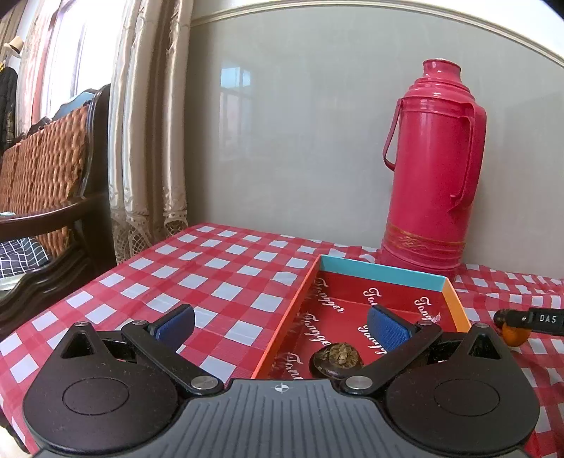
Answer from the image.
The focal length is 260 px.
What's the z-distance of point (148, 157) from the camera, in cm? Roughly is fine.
53 cm

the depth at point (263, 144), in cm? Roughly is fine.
55 cm

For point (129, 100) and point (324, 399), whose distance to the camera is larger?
Point (129, 100)

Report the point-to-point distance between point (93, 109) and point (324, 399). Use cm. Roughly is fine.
82 cm

